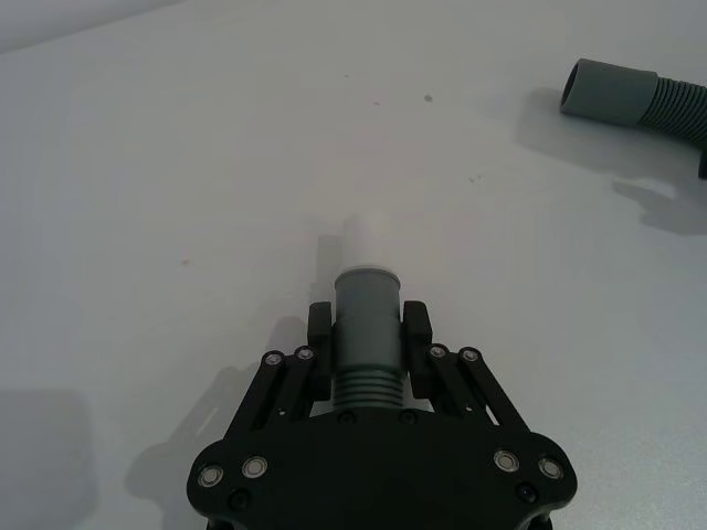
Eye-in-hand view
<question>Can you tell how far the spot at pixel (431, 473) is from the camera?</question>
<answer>90 mm</answer>
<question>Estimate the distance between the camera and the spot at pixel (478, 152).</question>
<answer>208 mm</answer>
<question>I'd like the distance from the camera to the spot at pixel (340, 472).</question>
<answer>91 mm</answer>
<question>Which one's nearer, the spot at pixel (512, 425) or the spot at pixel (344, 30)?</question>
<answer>the spot at pixel (512, 425)</answer>
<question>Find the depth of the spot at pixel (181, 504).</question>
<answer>120 mm</answer>
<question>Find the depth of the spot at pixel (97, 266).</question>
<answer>149 mm</answer>
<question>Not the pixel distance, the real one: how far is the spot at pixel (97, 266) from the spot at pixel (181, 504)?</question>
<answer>83 mm</answer>
